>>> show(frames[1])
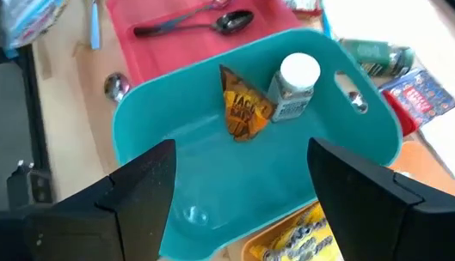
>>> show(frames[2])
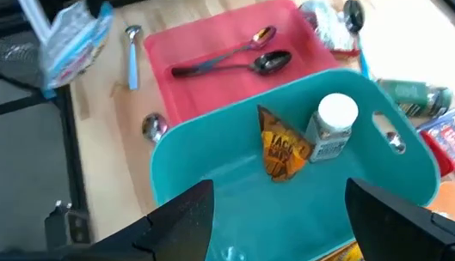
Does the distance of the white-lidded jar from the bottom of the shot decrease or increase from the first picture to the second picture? decrease
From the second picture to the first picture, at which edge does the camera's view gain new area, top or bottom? bottom
